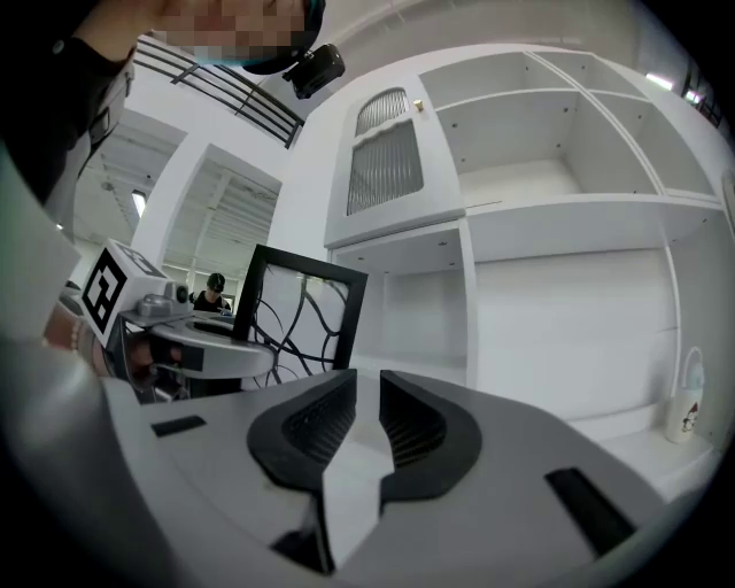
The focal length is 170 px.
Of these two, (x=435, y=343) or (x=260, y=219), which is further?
(x=260, y=219)

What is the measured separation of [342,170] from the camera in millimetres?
402

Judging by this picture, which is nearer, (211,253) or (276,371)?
(276,371)

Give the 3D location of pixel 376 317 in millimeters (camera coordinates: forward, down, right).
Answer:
(499, 81, 22)

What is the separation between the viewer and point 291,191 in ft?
4.005

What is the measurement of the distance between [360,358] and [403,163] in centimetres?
42.5

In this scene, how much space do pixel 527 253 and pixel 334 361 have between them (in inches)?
18.54

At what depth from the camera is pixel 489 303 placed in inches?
15.75

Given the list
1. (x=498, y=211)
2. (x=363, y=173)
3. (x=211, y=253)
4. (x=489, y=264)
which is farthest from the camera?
(x=211, y=253)

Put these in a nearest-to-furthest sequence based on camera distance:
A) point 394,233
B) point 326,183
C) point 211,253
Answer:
point 394,233 < point 326,183 < point 211,253

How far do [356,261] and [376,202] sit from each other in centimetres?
14.3

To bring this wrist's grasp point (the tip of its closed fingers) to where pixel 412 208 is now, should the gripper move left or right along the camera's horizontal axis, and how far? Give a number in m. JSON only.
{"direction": "right", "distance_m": 0.081}

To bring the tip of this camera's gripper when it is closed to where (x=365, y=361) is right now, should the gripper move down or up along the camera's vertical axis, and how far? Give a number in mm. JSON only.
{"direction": "down", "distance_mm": 99}

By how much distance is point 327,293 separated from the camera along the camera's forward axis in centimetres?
16.1

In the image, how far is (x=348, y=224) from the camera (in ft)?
1.146

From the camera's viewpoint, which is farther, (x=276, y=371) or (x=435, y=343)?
(x=435, y=343)

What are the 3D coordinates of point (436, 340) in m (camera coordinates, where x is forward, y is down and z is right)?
(0.463, 0.144, 0.194)

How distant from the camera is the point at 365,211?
0.329 m

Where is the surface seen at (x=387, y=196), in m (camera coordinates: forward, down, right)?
(0.309, -0.178, 0.036)

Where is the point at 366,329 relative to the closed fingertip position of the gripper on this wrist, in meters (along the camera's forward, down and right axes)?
(0.348, 0.052, 0.002)

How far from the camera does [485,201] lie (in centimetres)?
41.6

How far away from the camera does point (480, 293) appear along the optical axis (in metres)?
0.416

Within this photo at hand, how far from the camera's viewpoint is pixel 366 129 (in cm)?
38.8

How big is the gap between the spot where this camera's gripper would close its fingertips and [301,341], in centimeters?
7.1

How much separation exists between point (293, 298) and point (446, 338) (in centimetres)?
43.1

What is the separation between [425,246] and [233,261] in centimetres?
507.5

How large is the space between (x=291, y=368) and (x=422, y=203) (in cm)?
29.2
